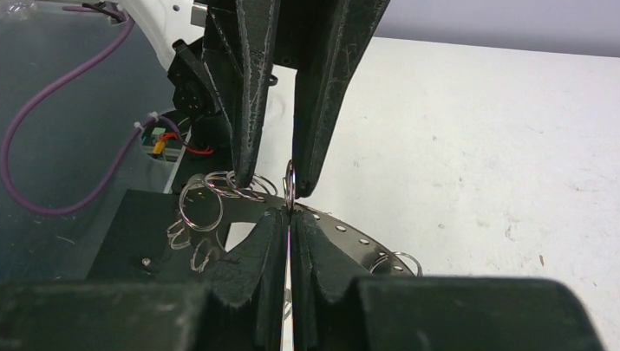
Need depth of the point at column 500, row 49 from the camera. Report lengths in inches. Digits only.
25.3
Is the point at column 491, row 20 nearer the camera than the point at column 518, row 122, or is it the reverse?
point at column 518, row 122
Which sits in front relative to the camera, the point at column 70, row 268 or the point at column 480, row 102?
point at column 70, row 268
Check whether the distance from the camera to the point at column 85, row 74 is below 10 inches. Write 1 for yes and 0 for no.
0
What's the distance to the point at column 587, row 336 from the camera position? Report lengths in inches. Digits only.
1.2
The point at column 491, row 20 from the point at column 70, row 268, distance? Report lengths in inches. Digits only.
27.8
